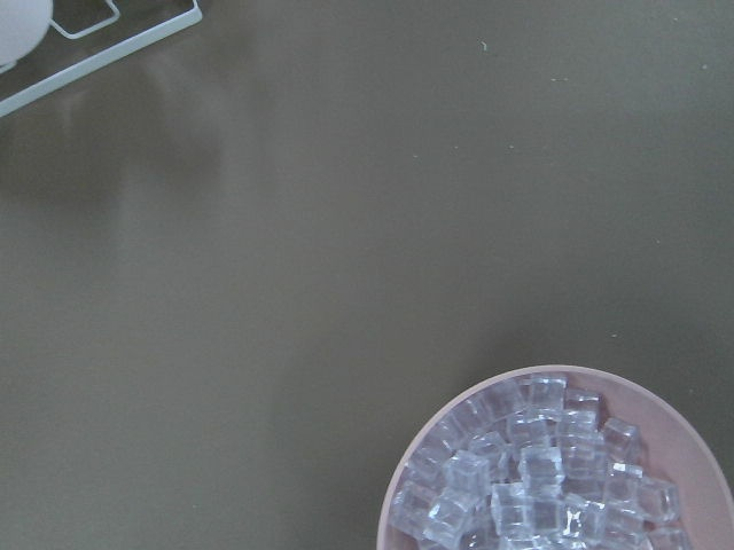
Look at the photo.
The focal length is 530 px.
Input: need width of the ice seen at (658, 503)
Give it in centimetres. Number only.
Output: 2.5
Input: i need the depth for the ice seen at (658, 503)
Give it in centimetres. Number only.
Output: 33.4
